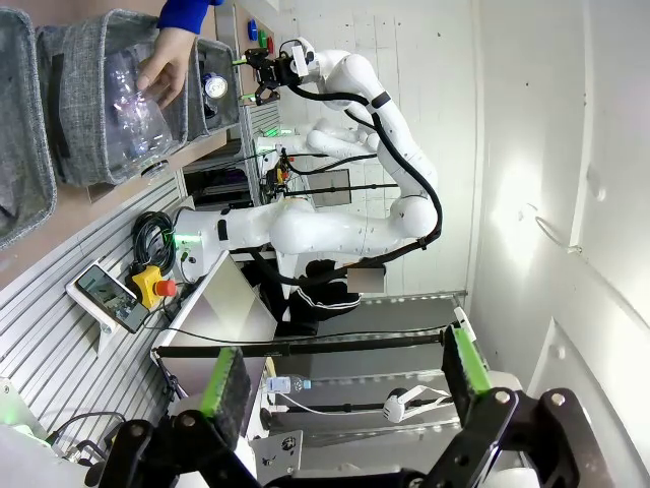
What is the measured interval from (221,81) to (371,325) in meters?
3.740

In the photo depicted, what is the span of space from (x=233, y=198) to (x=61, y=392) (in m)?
2.164

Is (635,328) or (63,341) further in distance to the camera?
(635,328)

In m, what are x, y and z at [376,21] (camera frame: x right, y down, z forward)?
(0.474, -2.173, 3.001)

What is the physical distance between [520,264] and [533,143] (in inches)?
41.43

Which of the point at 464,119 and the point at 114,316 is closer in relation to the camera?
the point at 114,316

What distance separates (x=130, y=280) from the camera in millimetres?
749

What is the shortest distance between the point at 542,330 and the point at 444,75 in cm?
251.5

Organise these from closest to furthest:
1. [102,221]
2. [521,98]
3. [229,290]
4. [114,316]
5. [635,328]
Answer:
1. [114,316]
2. [102,221]
3. [229,290]
4. [635,328]
5. [521,98]

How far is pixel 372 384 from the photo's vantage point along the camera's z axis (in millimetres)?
3430

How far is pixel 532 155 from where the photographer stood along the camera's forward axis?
2.430m

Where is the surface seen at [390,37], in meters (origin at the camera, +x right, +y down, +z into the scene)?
(0.613, -2.039, 3.067)

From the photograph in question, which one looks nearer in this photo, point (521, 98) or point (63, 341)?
point (63, 341)

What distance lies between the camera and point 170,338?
2.770 ft

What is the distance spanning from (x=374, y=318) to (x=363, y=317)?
0.140 meters

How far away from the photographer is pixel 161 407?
806mm

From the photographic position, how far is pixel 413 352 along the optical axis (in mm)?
3779

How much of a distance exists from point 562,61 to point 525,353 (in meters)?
2.345

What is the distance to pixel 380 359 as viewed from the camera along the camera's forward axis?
3.749 metres

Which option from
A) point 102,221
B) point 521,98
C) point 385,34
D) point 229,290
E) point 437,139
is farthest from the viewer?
point 437,139

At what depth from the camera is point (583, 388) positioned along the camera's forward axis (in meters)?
1.864

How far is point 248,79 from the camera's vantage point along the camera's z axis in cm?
191.3

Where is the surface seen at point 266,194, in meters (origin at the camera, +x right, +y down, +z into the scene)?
(-0.384, -0.358, 2.317)
